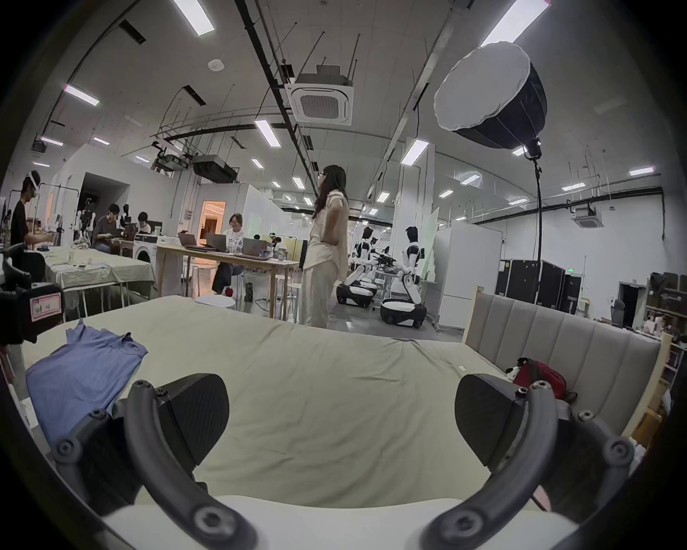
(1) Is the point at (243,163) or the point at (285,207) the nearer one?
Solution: The point at (243,163).
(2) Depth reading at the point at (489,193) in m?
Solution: Approx. 6.24 metres.
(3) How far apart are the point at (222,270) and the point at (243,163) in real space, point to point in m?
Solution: Approx. 6.31 metres.
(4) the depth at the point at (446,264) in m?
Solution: Approx. 3.04 metres.
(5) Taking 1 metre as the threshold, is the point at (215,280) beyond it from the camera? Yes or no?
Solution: Yes.
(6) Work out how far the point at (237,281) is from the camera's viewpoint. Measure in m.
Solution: Approx. 2.80 metres.
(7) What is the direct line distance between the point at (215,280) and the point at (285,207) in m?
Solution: Approx. 6.44 metres.
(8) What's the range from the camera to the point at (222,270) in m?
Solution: Approx. 2.42 metres.
